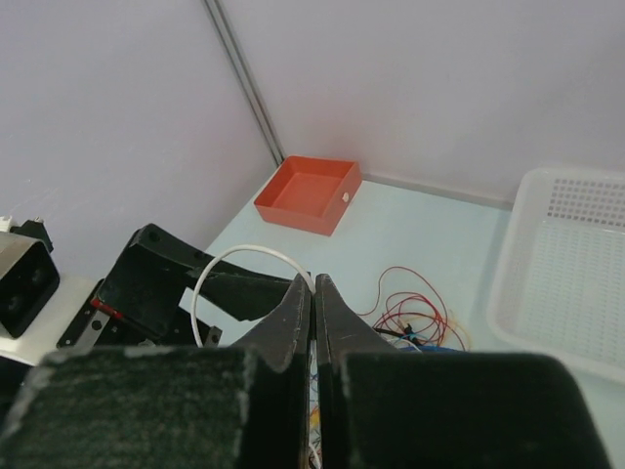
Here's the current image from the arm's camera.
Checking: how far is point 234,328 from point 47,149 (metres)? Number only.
0.457
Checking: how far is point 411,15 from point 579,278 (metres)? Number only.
0.508
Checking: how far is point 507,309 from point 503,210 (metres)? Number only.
0.262
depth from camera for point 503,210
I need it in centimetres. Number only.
76.0
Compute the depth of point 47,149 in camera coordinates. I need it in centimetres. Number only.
64.2
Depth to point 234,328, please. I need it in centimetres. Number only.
75.0
